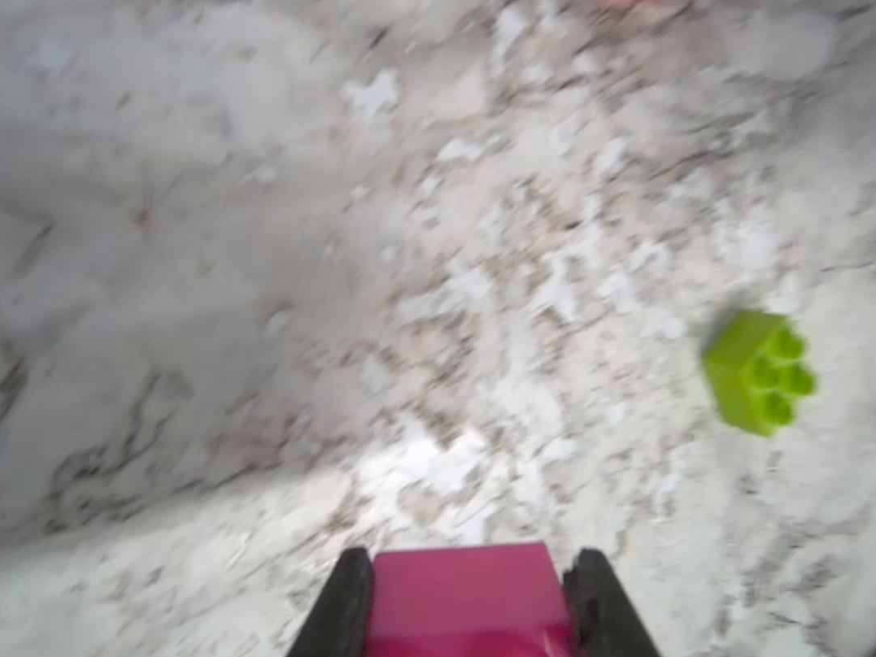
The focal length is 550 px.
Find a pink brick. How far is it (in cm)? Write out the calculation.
Position in the image: (467, 627)
Edge pixels: (368, 641), (570, 641)
Apparent size = 570 − 368 = 202 px
Real size ≈ 2.7 cm
Depth = focal length × real size / apparent size = 550 × 2.7 / 202 = 7.4 cm
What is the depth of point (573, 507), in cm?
18.3
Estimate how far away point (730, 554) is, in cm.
22.7
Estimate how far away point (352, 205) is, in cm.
14.0
